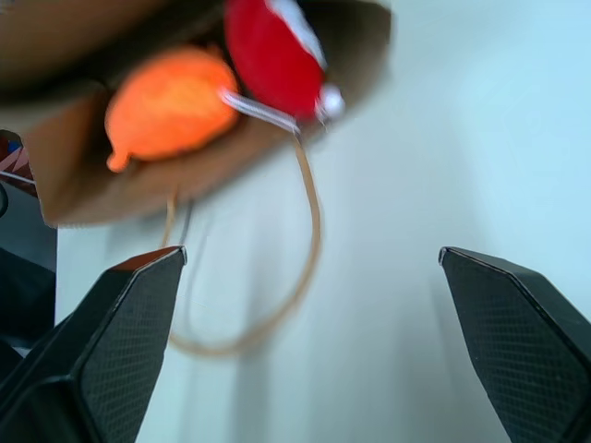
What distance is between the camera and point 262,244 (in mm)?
184

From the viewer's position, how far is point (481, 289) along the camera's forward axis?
0.270 feet

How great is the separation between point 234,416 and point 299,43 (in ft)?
0.55

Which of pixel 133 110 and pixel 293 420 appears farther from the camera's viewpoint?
pixel 133 110

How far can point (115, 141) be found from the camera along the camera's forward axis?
203 mm

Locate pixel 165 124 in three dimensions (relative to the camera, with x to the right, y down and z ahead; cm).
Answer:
(-6.7, -5.2, 19.4)

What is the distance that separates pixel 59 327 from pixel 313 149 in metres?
0.15

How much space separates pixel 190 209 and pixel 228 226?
1.57 inches

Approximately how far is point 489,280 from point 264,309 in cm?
10.4

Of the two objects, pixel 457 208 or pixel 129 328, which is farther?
pixel 457 208

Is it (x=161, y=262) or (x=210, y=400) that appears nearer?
(x=161, y=262)

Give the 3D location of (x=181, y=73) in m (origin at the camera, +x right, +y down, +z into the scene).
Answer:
(-0.057, -0.077, 0.189)

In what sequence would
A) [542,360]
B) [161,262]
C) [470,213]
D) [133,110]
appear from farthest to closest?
[133,110]
[470,213]
[161,262]
[542,360]

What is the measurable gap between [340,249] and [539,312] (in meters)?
0.10

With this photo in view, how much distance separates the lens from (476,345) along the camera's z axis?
0.08 metres

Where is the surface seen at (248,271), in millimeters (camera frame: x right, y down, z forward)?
(-21, 25, 180)

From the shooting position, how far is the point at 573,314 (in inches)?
2.47

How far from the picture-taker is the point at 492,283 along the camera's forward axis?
78 mm

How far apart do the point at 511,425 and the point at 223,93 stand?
0.18 metres

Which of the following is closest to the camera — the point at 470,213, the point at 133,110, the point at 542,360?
the point at 542,360

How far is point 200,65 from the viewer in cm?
19.0

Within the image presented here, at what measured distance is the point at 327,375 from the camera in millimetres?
135

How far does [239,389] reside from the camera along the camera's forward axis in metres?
0.15
